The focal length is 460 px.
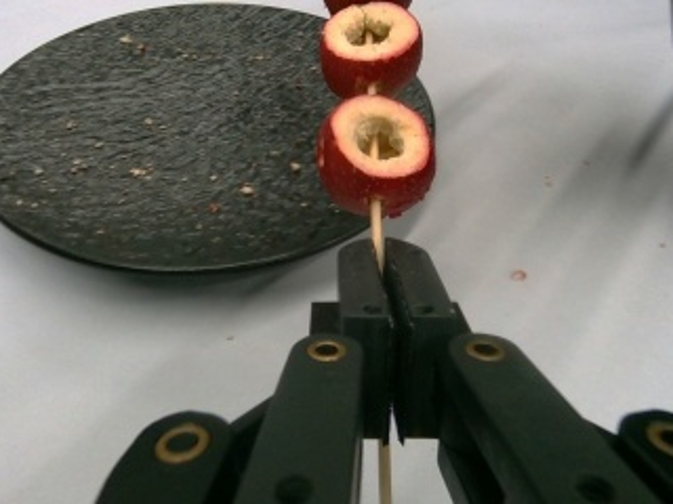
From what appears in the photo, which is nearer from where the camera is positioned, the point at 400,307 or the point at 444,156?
the point at 400,307

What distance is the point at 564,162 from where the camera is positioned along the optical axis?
241mm

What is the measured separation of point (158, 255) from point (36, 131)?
0.100 m

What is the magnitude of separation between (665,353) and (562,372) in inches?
1.70

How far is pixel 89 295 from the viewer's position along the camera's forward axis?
17.1 centimetres

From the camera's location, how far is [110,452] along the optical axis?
0.137 m

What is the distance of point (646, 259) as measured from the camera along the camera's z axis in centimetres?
20.1

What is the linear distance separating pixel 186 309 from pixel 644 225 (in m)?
0.209

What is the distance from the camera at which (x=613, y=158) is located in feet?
0.809

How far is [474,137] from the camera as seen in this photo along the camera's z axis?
25.1cm

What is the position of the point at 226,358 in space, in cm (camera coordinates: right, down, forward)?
(-3.9, 3.7, 15.9)

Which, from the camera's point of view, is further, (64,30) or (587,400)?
(64,30)

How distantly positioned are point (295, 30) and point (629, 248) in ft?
0.710

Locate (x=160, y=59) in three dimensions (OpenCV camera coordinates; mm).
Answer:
(-99, -108, 254)

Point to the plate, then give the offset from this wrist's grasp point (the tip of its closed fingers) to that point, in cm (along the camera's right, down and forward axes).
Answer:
(150,135), offset (-9.7, -6.3, 10.3)

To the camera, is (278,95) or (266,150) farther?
(278,95)

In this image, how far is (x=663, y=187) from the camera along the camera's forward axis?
233 millimetres

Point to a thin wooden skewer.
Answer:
[375, 223]

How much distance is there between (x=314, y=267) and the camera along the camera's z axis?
186mm
